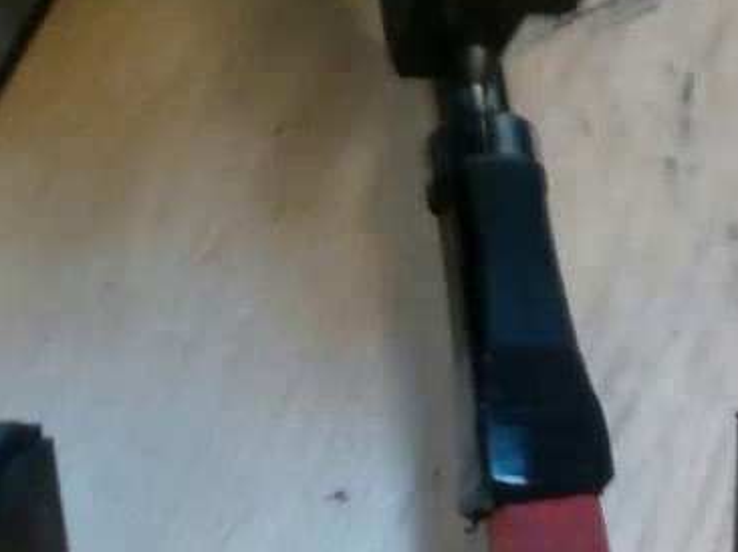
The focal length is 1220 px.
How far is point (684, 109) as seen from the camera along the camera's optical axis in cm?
34.0

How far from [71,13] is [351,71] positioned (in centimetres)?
8.2

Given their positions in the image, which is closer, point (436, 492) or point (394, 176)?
point (436, 492)

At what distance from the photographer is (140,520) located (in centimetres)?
28.6

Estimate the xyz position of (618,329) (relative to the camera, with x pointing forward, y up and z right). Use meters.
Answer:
(0.311, -0.014, 0.063)

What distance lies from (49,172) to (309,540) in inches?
4.74

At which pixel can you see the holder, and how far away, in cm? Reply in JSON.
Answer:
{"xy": [513, 323], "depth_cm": 22.6}

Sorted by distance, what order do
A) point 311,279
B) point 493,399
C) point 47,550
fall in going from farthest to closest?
point 311,279 > point 493,399 > point 47,550

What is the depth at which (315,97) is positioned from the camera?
33.7 cm

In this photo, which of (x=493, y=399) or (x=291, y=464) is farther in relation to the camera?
(x=291, y=464)

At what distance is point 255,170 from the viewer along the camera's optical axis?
0.33 metres

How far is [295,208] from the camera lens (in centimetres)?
32.3

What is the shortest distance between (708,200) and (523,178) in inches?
4.02

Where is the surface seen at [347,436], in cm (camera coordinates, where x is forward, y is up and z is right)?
(29.6, -3.9, -0.5)

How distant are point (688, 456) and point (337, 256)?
0.327ft

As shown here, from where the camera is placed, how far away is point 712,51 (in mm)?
349

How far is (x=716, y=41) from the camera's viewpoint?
0.35 m

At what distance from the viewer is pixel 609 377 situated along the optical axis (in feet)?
1.00
